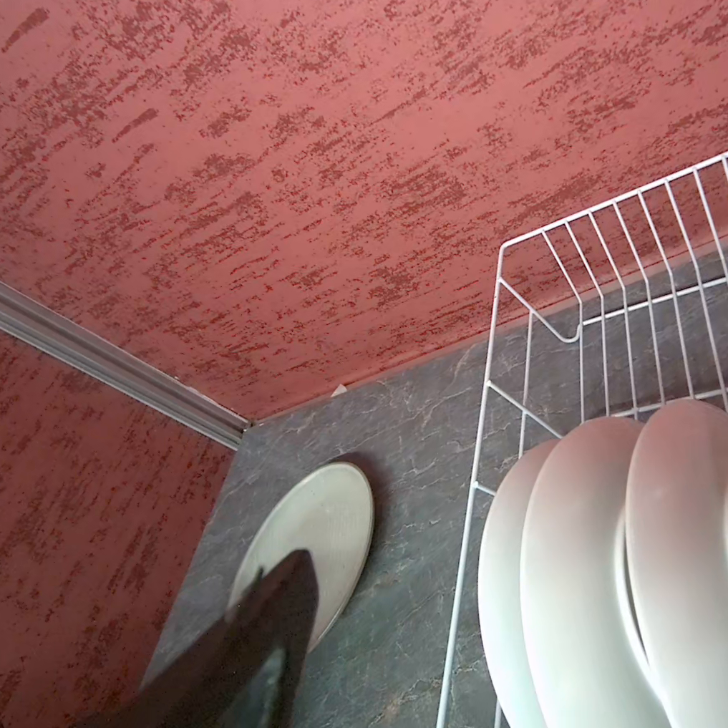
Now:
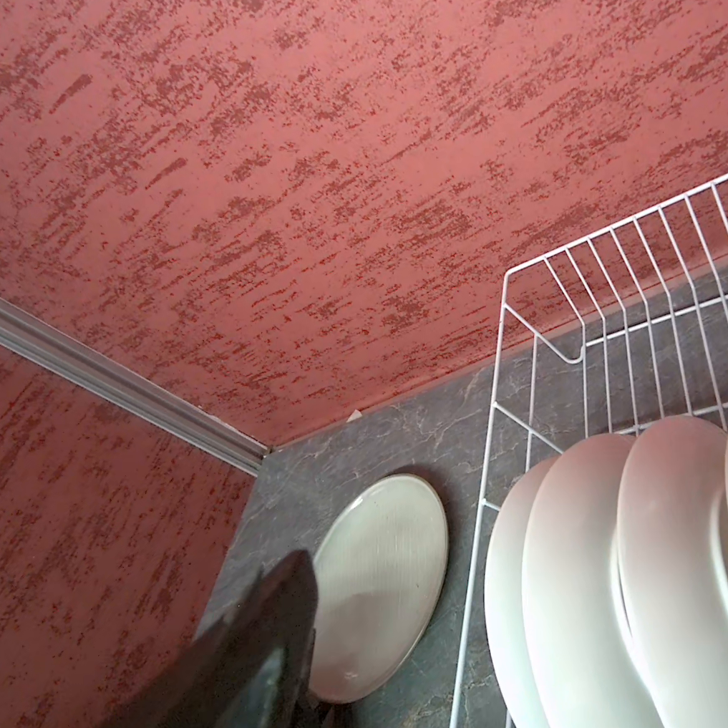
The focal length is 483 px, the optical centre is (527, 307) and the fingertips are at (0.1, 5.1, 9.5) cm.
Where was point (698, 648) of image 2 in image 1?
[709, 646]
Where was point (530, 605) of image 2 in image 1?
[527, 593]
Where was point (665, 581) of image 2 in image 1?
[676, 574]
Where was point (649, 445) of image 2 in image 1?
[658, 430]
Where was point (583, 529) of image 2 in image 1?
[585, 515]
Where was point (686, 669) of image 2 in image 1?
[696, 667]
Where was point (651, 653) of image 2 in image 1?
[659, 649]
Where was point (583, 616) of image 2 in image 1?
[583, 607]
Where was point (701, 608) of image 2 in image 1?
[713, 603]
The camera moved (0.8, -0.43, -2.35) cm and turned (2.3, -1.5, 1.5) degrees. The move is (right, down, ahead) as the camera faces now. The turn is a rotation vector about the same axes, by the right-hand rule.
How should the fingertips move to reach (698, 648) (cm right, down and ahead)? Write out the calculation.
Same point in image 1: (709, 646)
Lens distortion: small
Corrected for the turn = (709, 646) rotated by (-2.3, 1.5, -1.5) degrees = (739, 674)
Parallax in x = 739 − 698 = 41 px
Pixels from centre = 739 − 527 = 212 px
Depth = (focal length × move right − pixels from centre × move ahead) / parallax = (483 × 0.8 − 212 × (-2.35)) / 41 = (386.4 − (-498.2)) / 41 = 884.6 / 41 = 21.6 cm
Right of the camera ≈ 7.7 cm
Down from the camera ≈ 14.3 cm
Offset = (right, down, depth) − fingertips = (7.7, 14.3, 21.6) − (0.1, 5.1, 9.5) = (7.6, 9.2, 12.1) cm
If I closed now, would that point be between the fingertips? no
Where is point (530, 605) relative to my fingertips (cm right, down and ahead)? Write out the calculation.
Same point in image 1: (527, 593)
Lens distortion: small
Corrected for the turn = (527, 593) rotated by (-2.3, 1.5, -1.5) degrees = (548, 620)
Parallax in x = 548 − 530 = 18 px
Pixels from centre = 548 − 527 = 21 px
Depth = (focal length × move right − pixels from centre × move ahead) / parallax = (483 × 0.8 − 21 × (-2.35)) / 18 = (386.4 − (-49.35)) / 18 = 435.75 / 18 = 24.2 cm
Right of the camera ≈ 0.2 cm
Down from the camera ≈ 14.0 cm
Offset = (right, down, depth) − fingertips = (0.2, 14.0, 24.2) − (0.1, 5.1, 9.5) = (0.1, 8.9, 14.7) cm
If I closed now, would that point be between the fingertips? no
